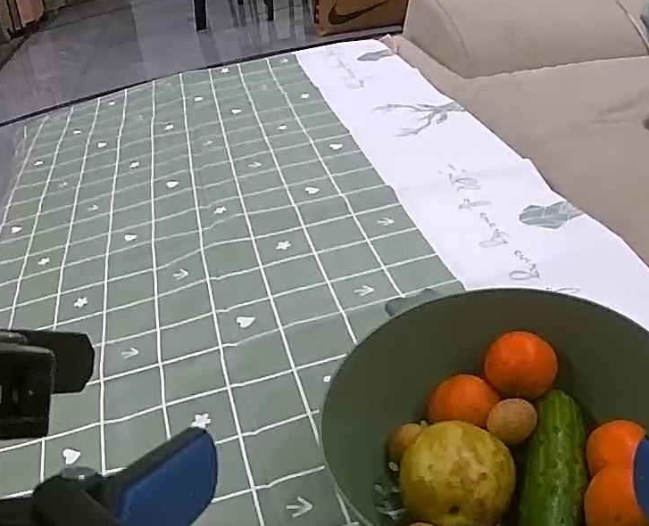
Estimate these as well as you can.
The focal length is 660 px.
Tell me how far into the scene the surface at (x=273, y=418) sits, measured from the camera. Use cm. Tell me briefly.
44.4cm, roughly.
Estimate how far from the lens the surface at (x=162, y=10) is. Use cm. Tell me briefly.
Roughly 373.9cm from the viewpoint.
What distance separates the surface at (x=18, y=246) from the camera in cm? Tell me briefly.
Somewhere near 70.1cm.
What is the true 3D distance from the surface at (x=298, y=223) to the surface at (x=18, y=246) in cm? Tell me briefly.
~32.8cm
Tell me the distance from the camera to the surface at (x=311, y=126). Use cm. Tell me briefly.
84.6cm.
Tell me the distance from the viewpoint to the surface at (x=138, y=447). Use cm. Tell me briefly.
About 43.8cm from the camera.
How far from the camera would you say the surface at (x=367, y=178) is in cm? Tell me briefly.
That's 70.9cm.
